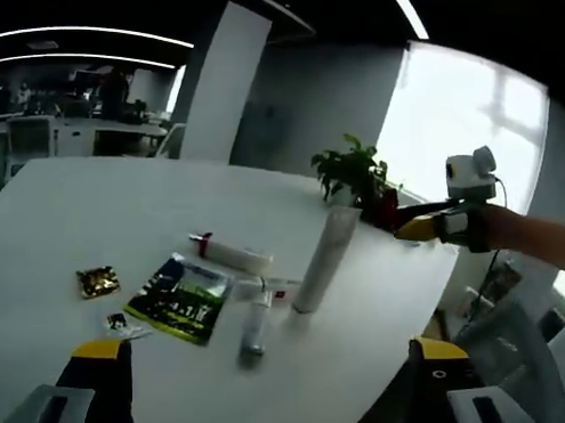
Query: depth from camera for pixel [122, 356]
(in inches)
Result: 2.8in.
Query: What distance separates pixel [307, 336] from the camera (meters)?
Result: 0.312m, roughly.
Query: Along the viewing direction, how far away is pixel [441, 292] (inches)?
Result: The depth is 23.5in.
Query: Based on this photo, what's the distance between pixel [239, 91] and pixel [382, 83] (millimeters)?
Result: Estimated: 1768mm.
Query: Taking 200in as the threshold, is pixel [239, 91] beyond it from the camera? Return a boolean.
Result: False
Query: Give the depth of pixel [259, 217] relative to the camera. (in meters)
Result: 0.697m, roughly.
